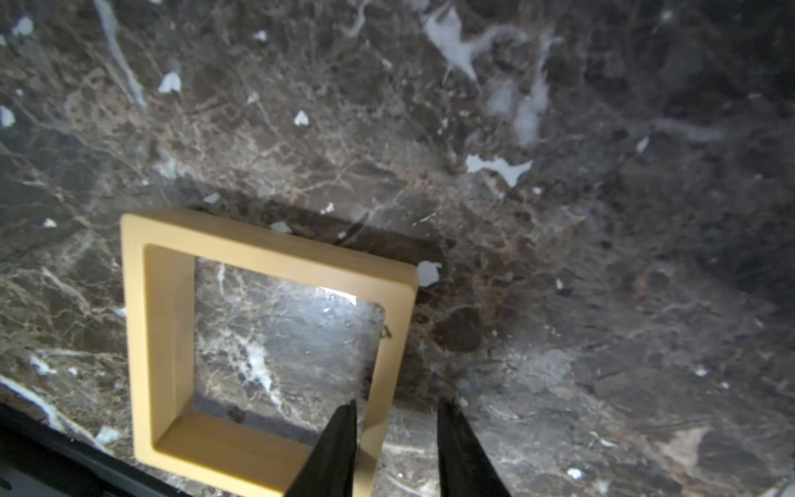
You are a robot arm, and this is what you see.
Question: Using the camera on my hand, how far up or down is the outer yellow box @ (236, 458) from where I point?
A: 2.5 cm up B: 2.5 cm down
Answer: B

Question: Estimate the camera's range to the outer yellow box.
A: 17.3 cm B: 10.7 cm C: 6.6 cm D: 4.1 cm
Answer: B

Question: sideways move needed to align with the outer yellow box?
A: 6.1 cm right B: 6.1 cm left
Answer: B

